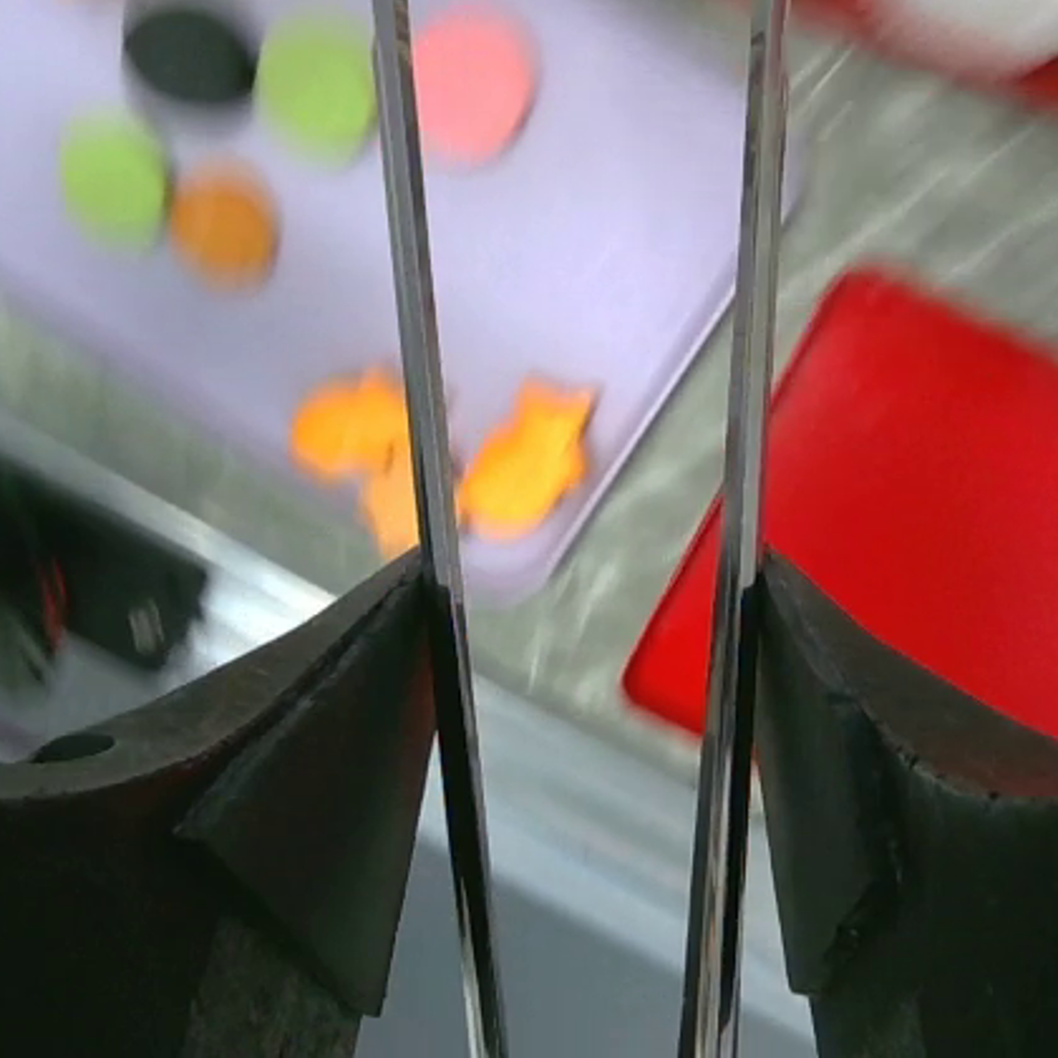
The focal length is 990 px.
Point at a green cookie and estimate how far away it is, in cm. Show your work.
Pixel: (316, 74)
Edges: (314, 16), (314, 154)
Apparent size = 154 - 16 = 138 px
Real size ≈ 4.5 cm
Depth = focal length × real size / apparent size = 990 × 4.5 / 138 = 32.3 cm
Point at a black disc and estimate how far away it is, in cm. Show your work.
Pixel: (187, 51)
Edges: (123, 46), (256, 61)
Apparent size = √((256 - 123)² + (61 - 46)²) = 134 px
Real size ≈ 4.7 cm
Depth = focal length × real size / apparent size = 990 × 4.7 / 134 = 34.7 cm
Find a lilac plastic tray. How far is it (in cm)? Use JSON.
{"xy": [585, 250], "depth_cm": 34.8}
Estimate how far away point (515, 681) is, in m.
0.420
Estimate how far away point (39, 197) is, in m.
0.380
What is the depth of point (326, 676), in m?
0.095
